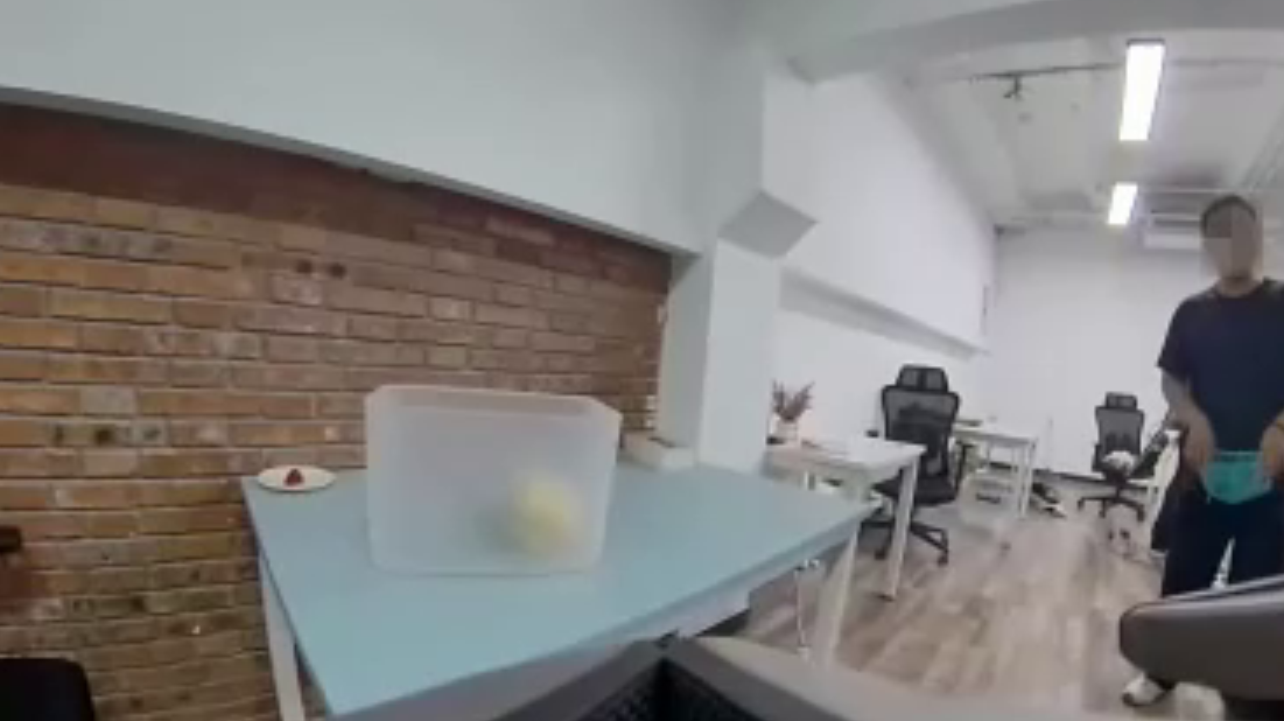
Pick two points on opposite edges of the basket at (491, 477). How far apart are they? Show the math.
True size ~ 33.0 cm
Opposite edges: (365, 481), (614, 481)
Size in pixels = 614 - 365 = 249 px
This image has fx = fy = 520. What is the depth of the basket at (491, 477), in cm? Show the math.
Depth = focal length * true size / size in pixels = 520 * 33.0 / 249 = 68.9 cm
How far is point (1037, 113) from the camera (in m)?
2.818
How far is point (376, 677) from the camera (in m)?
0.436
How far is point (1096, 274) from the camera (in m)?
4.246
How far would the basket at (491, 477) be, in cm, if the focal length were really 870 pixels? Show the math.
Depth = focal length * true size / size in pixels = 870 * 33.0 / 249 = 115.3 cm
